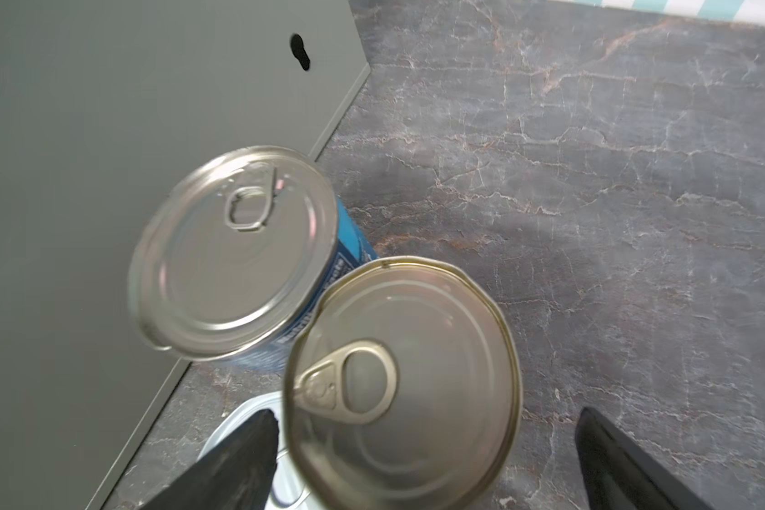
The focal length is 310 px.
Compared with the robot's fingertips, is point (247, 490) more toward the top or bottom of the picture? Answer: Bottom
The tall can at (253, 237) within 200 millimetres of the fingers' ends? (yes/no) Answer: Yes
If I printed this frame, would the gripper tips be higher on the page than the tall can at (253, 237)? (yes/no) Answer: No
